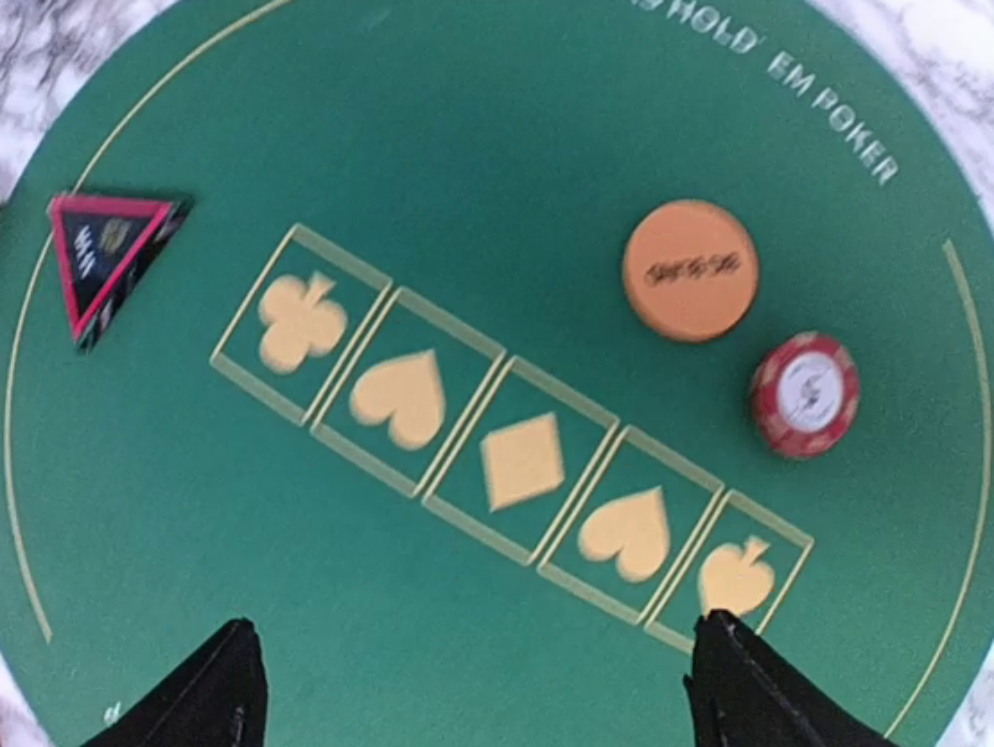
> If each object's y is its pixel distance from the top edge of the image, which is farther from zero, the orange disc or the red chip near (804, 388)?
the red chip
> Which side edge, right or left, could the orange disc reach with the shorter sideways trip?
right
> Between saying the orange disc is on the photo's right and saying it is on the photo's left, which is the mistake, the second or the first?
the second
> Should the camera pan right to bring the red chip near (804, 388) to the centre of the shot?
yes
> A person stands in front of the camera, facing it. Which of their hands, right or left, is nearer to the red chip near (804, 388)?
left
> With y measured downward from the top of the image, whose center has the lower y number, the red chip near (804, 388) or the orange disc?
the orange disc
